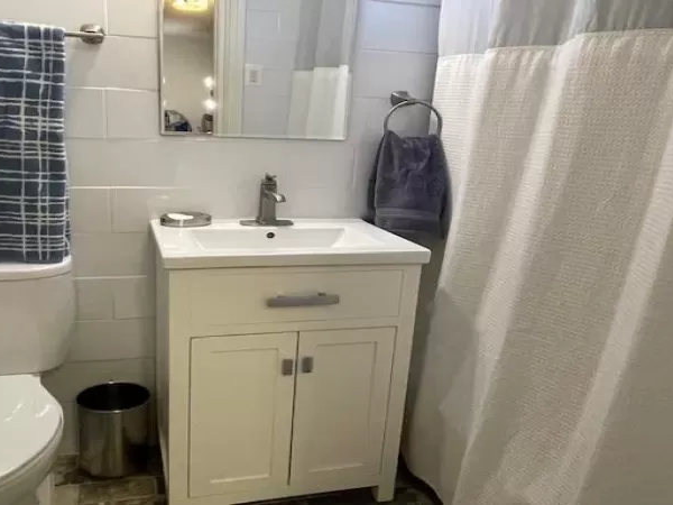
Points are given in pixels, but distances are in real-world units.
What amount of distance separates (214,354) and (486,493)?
79 centimetres

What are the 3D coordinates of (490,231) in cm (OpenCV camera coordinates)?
(40, -5, 149)

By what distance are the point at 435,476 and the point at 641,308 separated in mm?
909

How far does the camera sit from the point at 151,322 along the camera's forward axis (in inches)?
71.5

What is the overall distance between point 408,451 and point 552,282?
858 millimetres

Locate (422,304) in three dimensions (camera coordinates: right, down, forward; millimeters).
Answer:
(292, 179, 1956)

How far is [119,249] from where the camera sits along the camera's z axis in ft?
5.63

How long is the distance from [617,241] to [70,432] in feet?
5.60

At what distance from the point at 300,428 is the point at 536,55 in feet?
3.73

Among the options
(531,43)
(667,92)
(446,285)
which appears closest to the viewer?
(667,92)

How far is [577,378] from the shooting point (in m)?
1.27

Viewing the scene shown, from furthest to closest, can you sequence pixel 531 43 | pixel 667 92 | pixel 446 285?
pixel 446 285
pixel 531 43
pixel 667 92

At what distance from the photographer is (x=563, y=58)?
1.27m

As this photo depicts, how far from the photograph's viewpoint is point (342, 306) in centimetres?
153

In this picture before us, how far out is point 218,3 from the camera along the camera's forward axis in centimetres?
162

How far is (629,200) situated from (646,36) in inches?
12.2

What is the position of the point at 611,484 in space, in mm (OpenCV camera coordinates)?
(558, 470, 1181)

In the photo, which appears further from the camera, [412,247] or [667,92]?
[412,247]

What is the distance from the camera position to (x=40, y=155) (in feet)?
4.83

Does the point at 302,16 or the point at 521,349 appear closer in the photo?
the point at 521,349

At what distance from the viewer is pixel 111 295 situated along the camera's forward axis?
5.74 feet

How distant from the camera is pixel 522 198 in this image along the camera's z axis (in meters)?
1.38

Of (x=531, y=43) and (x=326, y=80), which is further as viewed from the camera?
(x=326, y=80)
